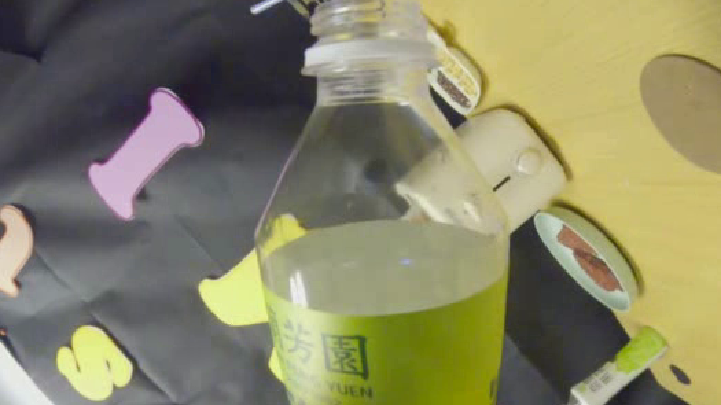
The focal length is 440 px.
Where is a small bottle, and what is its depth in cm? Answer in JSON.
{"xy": [383, 238], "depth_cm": 8.7}
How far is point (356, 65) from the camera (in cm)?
9.3
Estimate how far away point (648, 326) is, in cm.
64.0
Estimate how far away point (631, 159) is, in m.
0.43
